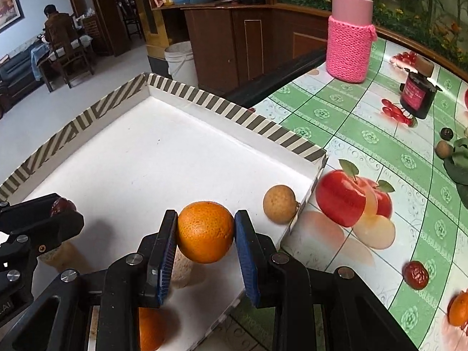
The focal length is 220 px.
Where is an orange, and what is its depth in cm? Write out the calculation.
Pixel: (205, 224)
Edge pixels: (205, 201), (205, 263)
Span in pixels = 263 − 201 = 62 px
Actual span ≈ 3.2 cm
Distance = focal length × actual span / span in pixels = 220 × 3.2 / 62 = 11.4 cm
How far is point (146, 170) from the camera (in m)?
0.202
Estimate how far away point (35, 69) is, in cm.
243.3
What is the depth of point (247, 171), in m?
0.190
